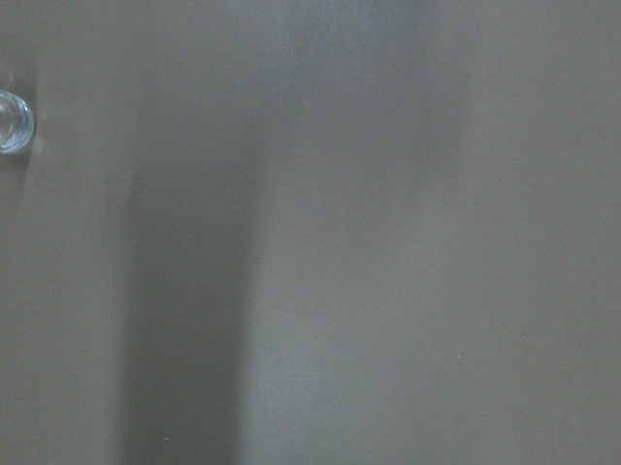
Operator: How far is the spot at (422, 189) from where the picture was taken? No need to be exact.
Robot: 14 inches
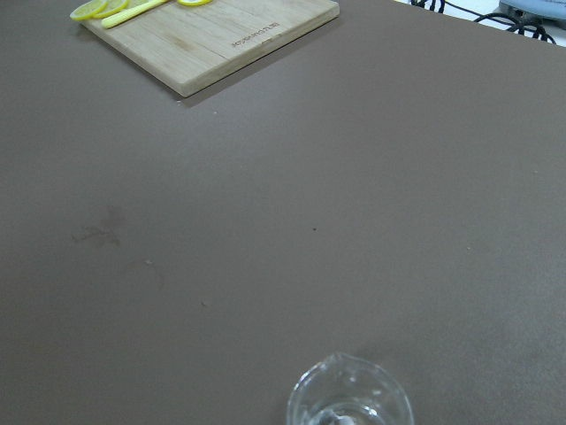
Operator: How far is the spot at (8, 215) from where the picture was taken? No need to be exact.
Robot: 14 inches
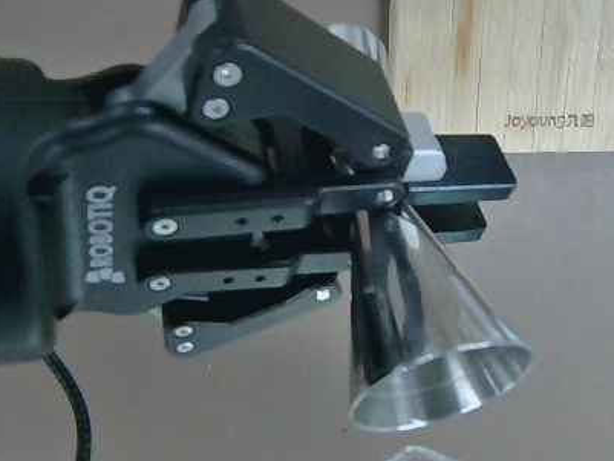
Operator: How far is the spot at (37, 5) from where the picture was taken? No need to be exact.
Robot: 18 inches
